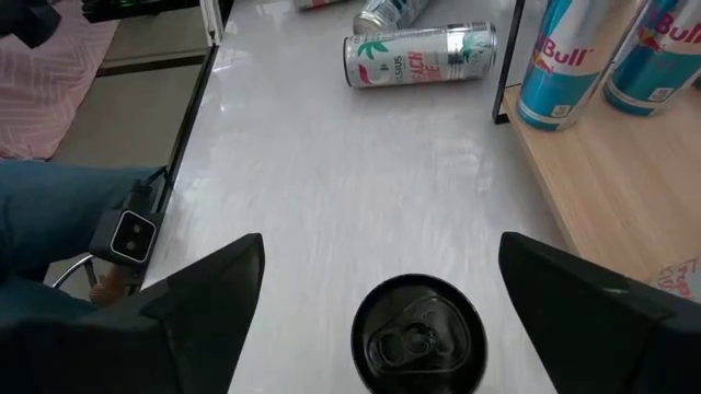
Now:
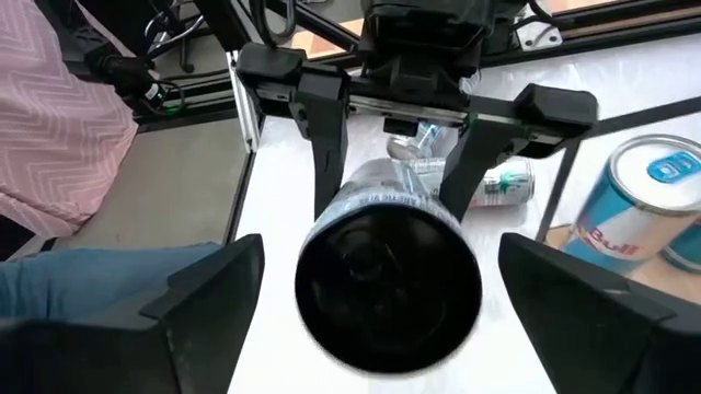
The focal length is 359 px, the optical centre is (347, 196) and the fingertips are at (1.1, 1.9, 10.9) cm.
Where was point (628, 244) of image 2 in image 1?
[577, 49]
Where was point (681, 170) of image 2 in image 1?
out of view
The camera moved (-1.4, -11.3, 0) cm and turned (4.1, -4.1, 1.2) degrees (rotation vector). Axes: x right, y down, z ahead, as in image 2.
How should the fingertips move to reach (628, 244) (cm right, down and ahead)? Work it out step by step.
Match in image 1: (577, 49)
Lens distortion: small
Without the rotation = (577, 49) rotated by (-4.1, 4.1, -1.2) degrees = (605, 67)
Parallax in y = 67 - 244 = -177 px
Pixels from centre = 67 - 196 = -129 px
Depth = (focal length · move down - pixels from centre · move ahead) / parallax = (359 · (-11.3) - (-129) · 0) / (-177) = (-4056.7 - 0) / (-177) = -4056.7 / (-177) = 22.9 cm
Right of the camera ≈ 18.2 cm
Down from the camera ≈ 3.1 cm
From the fingertips = (right, down, depth) - fingertips = (18.2, 3.1, 22.9) - (1.1, 1.9, 10.9) = (17.1, 1.2, 12.0) cm
Would the fingertips close on that exact spot? no
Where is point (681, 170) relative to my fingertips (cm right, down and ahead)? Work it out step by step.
Match in image 1: out of view, so can't triangulate
Depth ≈ 19.4 cm
Right of the camera ≈ 18.3 cm
Down from the camera ≈ -1.4 cm
From the fingertips = (right, down, depth) - fingertips = (18.3, -1.4, 19.4) - (1.1, 1.9, 10.9) = (17.2, -3.3, 8.5) cm
Would the fingertips close on that exact spot? no
